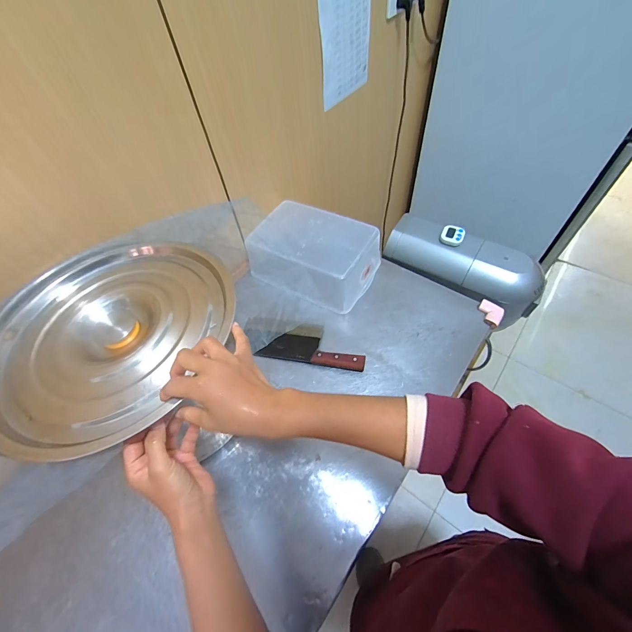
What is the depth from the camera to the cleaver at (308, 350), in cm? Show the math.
Edge pixels: (256, 351), (364, 367)
Actual size parallel to the image plane ≈ 24.9 cm
Size in pixels = √((364 - 256)² + (367 - 351)²) = 109 px
Focal length ≈ 310 px
Depth = focal length × actual size / size in pixels = 310 × 24.9 / 109 = 70.8 cm
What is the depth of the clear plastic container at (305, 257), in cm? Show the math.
Edge pixels: (256, 226), (373, 279)
Actual size parallel to the image plane ≈ 33.1 cm
Size in pixels = √((373 - 256)² + (279 - 226)²) = 128 px
Depth = focal length × actual size / size in pixels = 310 × 33.1 / 128 = 80.2 cm
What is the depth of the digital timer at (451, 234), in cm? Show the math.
Edge pixels: (441, 232), (463, 239)
Actual size parallel to the image plane ≈ 6.9 cm
Size in pixels = √((463 - 441)² + (239 - 232)²) = 23 px
Depth = focal length × actual size / size in pixels = 310 × 6.9 / 23 = 93.0 cm
